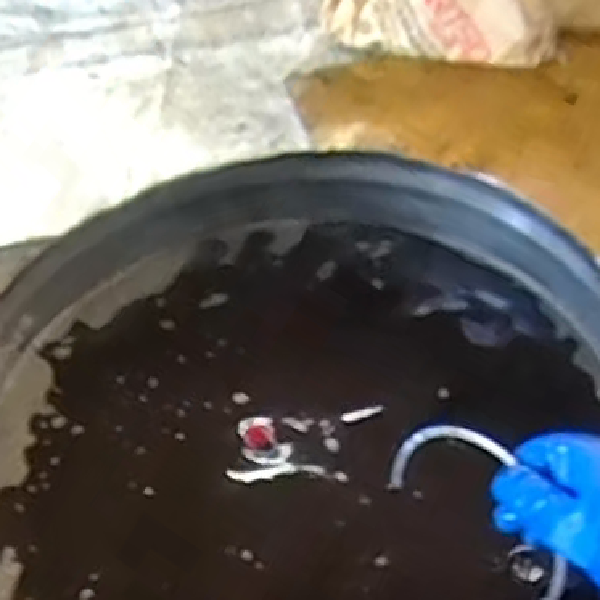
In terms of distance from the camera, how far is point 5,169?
5.037 feet

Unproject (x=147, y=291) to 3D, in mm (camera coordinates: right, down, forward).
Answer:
(-150, -8, 897)

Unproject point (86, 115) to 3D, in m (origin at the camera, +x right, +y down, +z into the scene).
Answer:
(-0.367, -0.317, 1.563)

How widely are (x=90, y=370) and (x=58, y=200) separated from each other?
752 millimetres

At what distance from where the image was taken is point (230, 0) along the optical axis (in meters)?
1.823

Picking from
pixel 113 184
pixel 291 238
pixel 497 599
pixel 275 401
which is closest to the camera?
pixel 497 599

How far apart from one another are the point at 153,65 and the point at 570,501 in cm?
135.2

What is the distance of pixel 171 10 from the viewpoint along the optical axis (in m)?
1.843

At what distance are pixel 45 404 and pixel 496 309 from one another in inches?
16.51

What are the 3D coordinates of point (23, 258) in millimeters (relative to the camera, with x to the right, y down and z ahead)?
(-400, -61, 1323)

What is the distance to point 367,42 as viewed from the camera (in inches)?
64.75

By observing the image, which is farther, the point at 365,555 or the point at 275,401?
the point at 275,401

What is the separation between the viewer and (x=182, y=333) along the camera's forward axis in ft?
2.850

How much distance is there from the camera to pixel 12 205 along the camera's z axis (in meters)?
1.528

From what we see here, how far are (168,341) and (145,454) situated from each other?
0.411ft

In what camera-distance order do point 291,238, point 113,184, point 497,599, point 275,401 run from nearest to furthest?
1. point 497,599
2. point 275,401
3. point 291,238
4. point 113,184

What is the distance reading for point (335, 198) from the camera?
92.2 centimetres

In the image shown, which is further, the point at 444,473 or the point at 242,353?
the point at 242,353

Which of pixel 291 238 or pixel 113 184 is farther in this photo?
pixel 113 184

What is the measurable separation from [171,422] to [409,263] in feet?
0.990

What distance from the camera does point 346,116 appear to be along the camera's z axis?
160.0cm

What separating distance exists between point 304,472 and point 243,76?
3.658 ft

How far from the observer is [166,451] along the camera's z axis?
776 millimetres
